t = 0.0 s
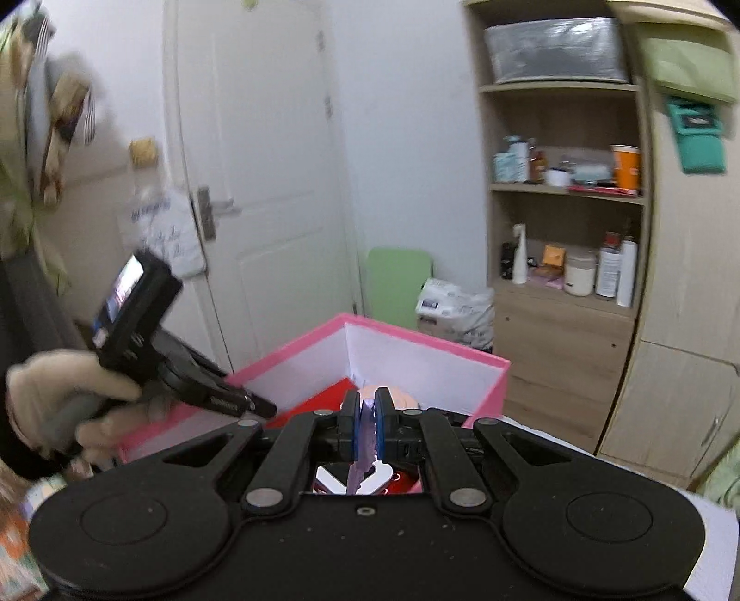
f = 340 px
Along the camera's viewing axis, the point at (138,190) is 93.1 centimetres out.
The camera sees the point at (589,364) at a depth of 86.7 centimetres.
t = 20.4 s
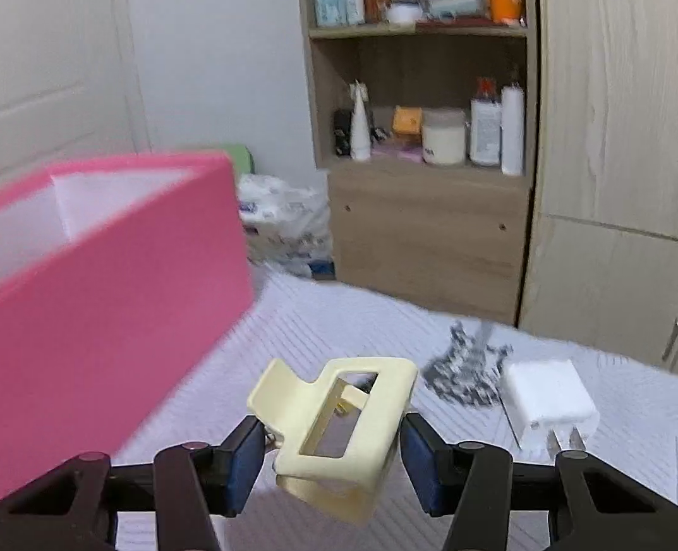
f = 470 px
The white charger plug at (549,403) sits 20.5 centimetres from the camera.
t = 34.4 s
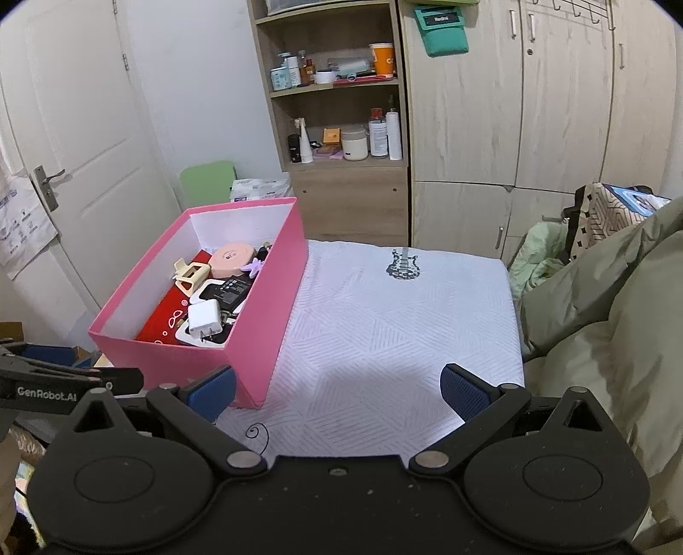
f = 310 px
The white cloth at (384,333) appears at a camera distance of 39.6 centimetres.
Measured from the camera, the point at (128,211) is 132.7 centimetres away.
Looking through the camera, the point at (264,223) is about 49.5 centimetres away.
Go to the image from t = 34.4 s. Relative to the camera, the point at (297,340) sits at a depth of 39.9 centimetres.
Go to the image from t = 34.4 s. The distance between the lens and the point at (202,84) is 122.5 centimetres.
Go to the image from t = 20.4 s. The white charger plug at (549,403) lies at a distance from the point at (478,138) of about 85.8 centimetres.
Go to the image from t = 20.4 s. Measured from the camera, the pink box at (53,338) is 17.2 centimetres away.
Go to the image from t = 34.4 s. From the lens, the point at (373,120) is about 104.8 centimetres away.
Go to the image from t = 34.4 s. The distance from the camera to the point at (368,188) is 115.2 centimetres.
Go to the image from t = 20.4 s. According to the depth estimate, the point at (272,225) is 130.9 centimetres from the camera.
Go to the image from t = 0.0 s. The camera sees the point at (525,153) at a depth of 85.3 centimetres.
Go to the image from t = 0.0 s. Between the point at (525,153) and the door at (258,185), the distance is 101.3 centimetres.
